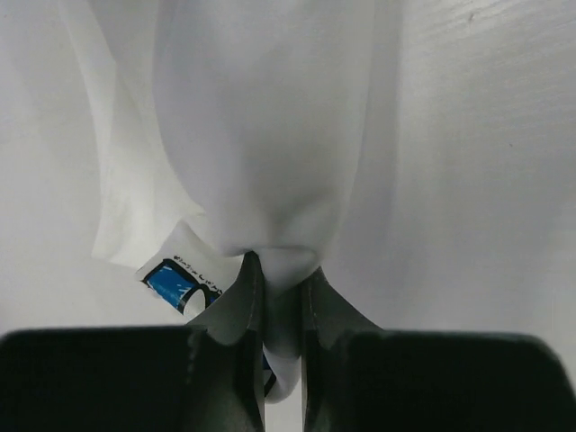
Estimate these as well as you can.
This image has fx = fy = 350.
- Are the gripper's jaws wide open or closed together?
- The jaws are nearly closed, with only a narrow gap between them.
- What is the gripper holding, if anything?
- A pinched piece of white fabric-like material
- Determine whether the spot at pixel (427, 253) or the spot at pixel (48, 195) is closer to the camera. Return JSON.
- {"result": "spot at pixel (427, 253)"}
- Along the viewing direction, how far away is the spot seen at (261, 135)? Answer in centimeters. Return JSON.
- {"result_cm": 13.1}
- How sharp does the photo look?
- The photo looks soft and somewhat blurry, with little fine detail.
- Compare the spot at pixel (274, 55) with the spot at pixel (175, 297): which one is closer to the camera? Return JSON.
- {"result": "spot at pixel (274, 55)"}
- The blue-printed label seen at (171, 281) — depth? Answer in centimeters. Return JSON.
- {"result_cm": 16.7}
